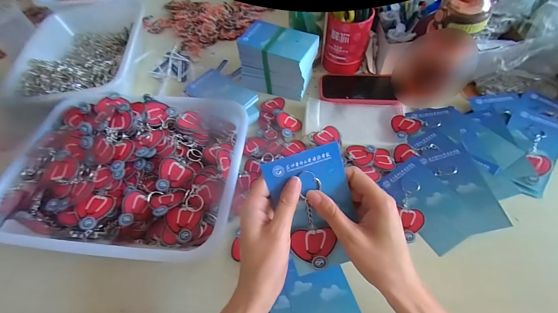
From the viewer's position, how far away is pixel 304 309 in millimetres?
317

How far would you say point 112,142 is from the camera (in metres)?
0.39

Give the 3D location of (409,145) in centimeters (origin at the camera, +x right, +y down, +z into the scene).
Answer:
(23.1, -2.0, 44.5)

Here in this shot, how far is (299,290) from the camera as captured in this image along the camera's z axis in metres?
0.33

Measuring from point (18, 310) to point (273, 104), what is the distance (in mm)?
561

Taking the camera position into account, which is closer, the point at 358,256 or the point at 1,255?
the point at 358,256

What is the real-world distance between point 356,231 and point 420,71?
42.4 cm

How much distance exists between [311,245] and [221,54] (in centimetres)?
54.1

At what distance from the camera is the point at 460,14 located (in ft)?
1.21

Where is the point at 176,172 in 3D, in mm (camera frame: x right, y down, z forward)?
(-159, 25, 391)

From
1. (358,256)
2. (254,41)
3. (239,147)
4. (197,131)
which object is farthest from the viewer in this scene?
(254,41)

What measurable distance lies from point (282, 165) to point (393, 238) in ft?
0.40

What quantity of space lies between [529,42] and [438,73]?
0.508 feet

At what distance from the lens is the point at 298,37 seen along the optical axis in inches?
18.74

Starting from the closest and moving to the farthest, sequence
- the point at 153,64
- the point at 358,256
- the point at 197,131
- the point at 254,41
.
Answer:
the point at 358,256 → the point at 197,131 → the point at 254,41 → the point at 153,64

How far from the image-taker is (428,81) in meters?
0.50

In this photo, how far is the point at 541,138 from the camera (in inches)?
16.55

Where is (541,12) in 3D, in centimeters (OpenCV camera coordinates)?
(49.7, -27.3, 47.5)

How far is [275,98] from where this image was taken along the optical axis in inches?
21.08

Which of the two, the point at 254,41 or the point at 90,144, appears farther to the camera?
the point at 254,41

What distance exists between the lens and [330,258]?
0.27 m

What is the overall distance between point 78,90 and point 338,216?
0.56 metres

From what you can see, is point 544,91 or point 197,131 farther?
point 544,91
